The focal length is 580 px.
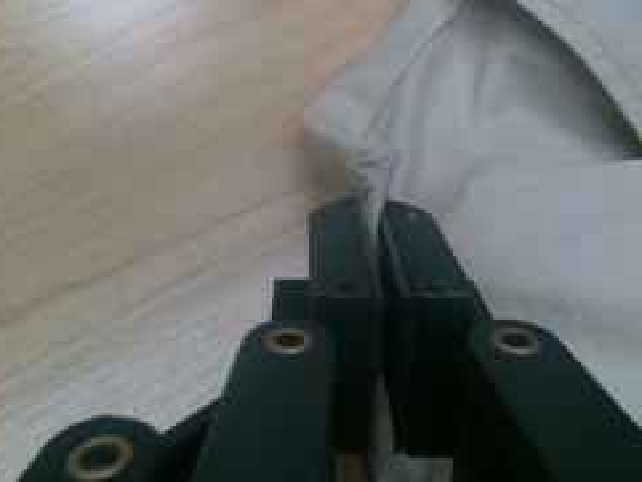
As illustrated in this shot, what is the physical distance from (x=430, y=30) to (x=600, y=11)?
0.037m

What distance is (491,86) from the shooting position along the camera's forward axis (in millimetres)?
122

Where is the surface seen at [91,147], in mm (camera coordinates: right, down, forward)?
(-49, -20, 123)

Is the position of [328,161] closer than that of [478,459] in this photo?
No

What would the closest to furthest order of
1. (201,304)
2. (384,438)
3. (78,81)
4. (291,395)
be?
(291,395)
(384,438)
(201,304)
(78,81)

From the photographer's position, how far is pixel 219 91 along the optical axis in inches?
5.21

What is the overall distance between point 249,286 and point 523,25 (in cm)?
8.1

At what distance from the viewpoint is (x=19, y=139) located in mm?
123

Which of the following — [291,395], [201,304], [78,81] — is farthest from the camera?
[78,81]

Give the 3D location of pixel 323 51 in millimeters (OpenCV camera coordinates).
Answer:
(1, -47, 140)

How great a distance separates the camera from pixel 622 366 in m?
0.093

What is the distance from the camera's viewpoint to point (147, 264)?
112 millimetres

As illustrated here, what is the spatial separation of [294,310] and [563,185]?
2.27 inches

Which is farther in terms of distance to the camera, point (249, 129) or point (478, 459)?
point (249, 129)

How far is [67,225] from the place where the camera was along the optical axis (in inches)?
4.51

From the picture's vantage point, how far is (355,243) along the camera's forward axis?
0.088 meters

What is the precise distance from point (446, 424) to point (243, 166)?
0.230 ft

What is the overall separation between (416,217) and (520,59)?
0.053m

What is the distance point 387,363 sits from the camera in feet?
0.267

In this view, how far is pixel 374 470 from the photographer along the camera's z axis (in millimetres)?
83

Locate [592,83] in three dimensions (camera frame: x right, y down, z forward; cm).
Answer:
(5.5, -3.2, 11.7)

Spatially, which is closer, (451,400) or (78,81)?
(451,400)

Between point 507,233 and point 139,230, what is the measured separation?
0.070m
